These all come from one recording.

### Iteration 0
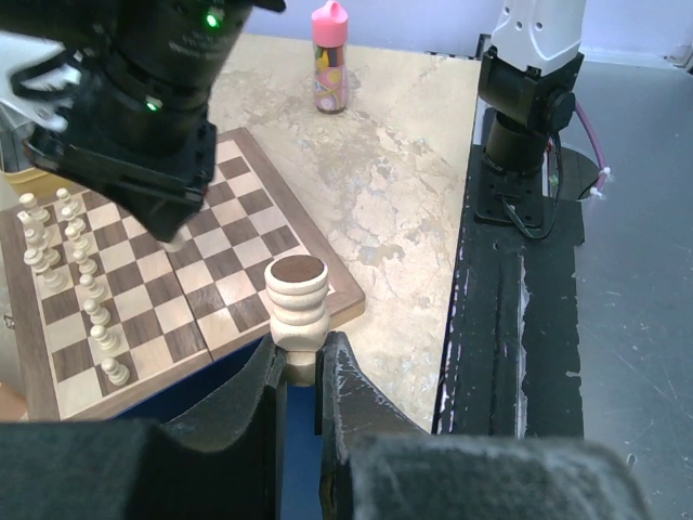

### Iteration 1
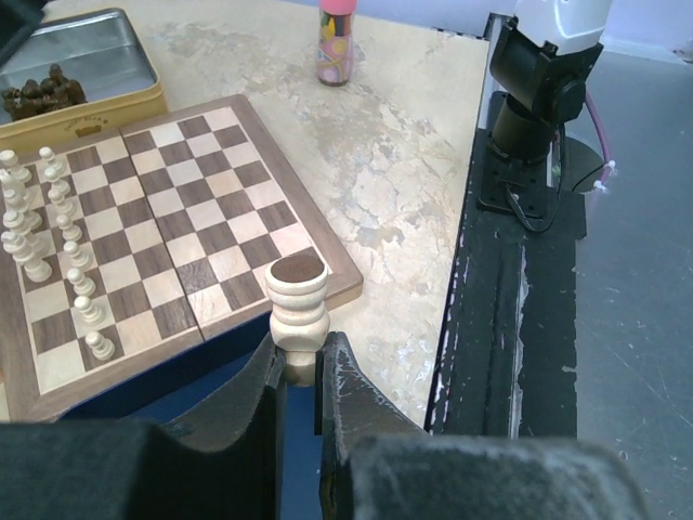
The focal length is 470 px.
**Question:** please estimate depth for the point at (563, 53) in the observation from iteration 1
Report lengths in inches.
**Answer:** 15.5 inches

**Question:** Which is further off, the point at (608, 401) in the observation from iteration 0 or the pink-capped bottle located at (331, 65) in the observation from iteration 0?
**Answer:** the pink-capped bottle located at (331, 65) in the observation from iteration 0


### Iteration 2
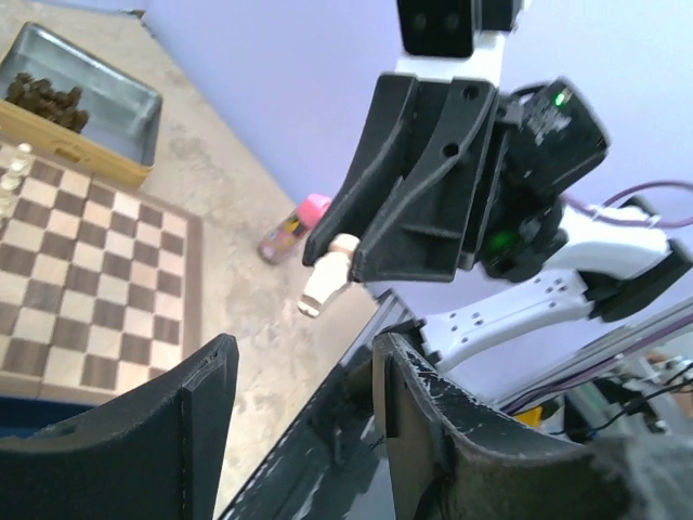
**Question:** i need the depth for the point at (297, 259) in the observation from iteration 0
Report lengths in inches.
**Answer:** 4.9 inches


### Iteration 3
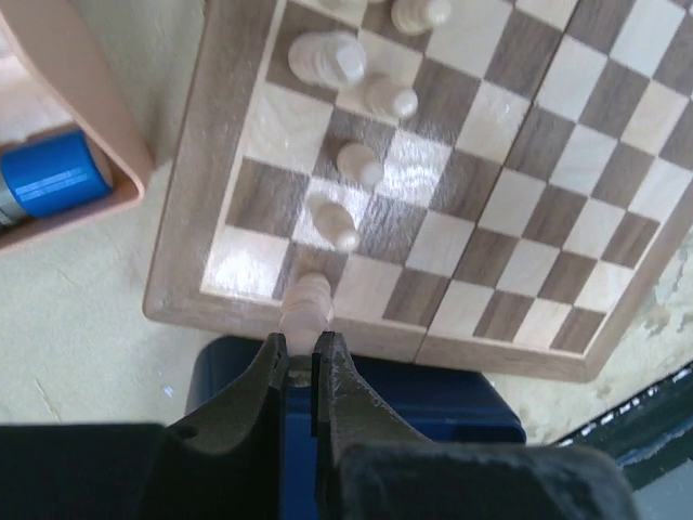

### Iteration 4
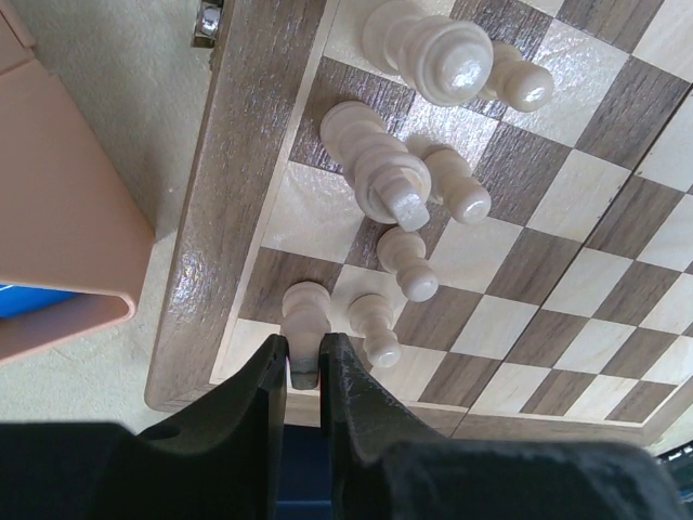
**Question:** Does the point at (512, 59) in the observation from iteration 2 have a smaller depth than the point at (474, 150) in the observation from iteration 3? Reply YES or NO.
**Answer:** NO

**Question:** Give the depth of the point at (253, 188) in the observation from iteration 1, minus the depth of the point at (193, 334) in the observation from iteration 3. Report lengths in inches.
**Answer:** 8.4 inches


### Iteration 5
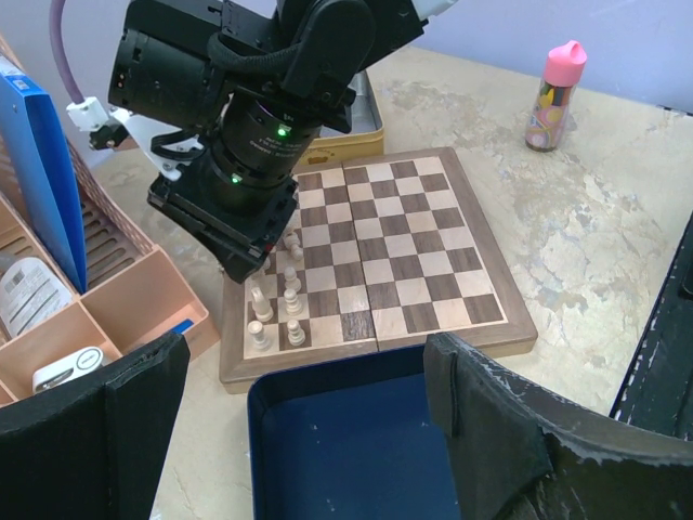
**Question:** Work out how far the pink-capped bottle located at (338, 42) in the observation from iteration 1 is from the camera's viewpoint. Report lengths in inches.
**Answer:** 21.7 inches

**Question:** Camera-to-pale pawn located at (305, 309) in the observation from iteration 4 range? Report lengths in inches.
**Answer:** 6.0 inches

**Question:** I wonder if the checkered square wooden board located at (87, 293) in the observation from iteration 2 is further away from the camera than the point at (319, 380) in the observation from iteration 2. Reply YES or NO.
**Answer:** NO

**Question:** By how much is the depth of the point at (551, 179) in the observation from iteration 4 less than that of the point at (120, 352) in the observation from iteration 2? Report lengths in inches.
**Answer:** 10.5 inches

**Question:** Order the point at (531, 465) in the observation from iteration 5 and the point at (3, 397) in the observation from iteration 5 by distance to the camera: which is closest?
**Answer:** the point at (531, 465) in the observation from iteration 5

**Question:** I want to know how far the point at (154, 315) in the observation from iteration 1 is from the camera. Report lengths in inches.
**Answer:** 14.7 inches

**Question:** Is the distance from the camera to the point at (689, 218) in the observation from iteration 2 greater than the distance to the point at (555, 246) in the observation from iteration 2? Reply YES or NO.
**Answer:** YES

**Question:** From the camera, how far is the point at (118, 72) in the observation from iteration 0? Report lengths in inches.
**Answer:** 8.8 inches

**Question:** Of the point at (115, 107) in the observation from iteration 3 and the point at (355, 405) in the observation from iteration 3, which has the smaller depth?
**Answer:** the point at (355, 405) in the observation from iteration 3

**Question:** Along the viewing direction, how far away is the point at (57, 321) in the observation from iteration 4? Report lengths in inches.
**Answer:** 5.6 inches

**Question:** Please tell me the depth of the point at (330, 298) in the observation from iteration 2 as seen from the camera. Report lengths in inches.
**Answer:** 7.4 inches

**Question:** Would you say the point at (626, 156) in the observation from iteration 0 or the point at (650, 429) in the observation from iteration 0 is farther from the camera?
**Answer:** the point at (626, 156) in the observation from iteration 0

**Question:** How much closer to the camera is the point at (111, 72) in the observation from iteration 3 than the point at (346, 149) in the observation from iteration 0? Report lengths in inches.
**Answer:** 15.7 inches

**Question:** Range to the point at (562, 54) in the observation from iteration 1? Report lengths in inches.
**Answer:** 15.5 inches

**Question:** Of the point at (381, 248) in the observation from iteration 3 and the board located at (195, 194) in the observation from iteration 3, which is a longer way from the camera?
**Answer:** the point at (381, 248) in the observation from iteration 3

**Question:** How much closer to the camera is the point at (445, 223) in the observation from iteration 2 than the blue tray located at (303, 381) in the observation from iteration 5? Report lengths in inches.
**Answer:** 6.2 inches

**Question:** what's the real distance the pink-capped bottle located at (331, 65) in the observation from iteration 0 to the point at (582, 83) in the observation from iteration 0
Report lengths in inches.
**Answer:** 14.1 inches

